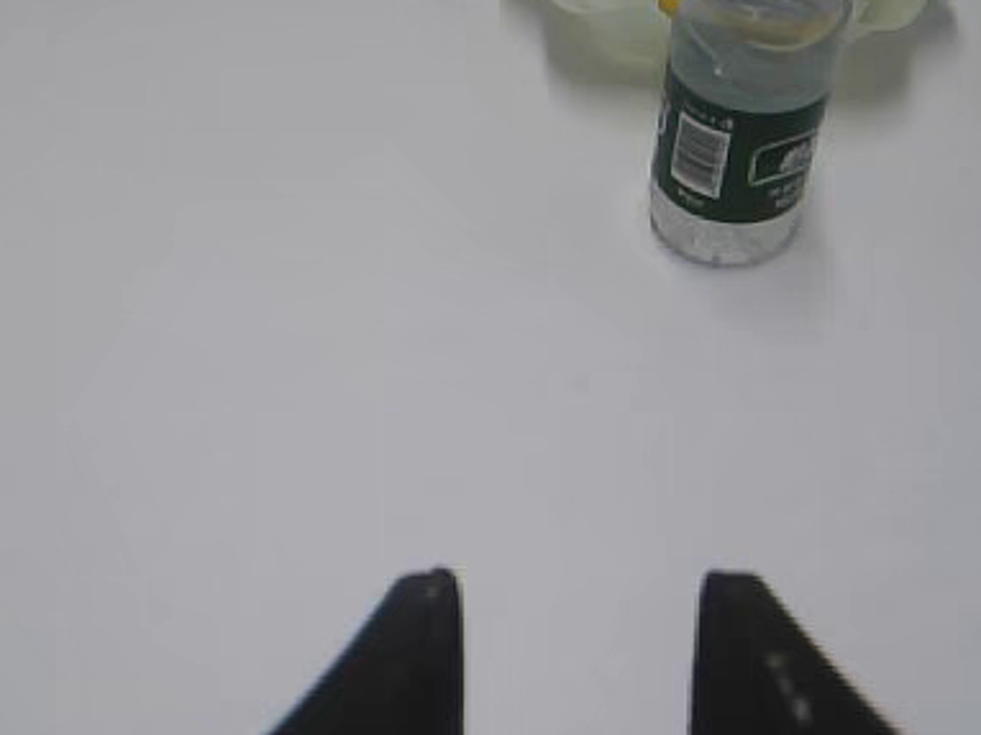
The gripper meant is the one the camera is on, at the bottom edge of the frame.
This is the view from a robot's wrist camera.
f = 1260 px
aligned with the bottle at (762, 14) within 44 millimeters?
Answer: no
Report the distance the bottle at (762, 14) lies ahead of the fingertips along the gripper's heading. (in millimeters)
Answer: About 310 millimeters, forward only.
